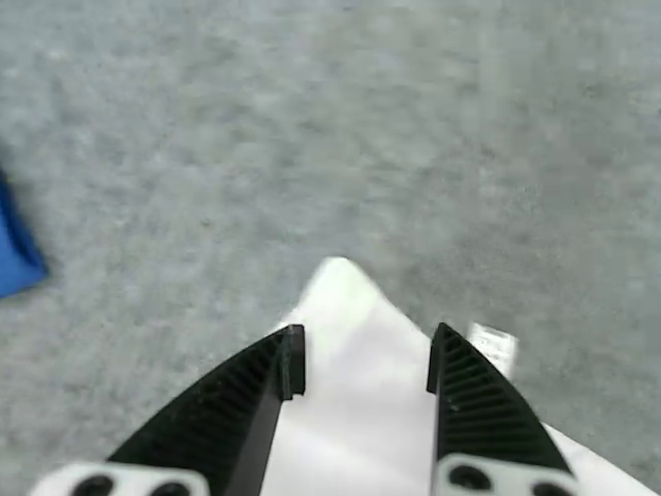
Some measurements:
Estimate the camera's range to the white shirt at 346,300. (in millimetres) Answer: 141mm.
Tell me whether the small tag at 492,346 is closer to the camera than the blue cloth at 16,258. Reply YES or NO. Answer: NO.
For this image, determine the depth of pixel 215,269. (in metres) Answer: 0.137m.
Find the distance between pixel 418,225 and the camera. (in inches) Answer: 5.6in.
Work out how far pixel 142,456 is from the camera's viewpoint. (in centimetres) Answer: 7.9cm.
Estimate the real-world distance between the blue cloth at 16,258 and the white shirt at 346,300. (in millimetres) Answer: 90mm.
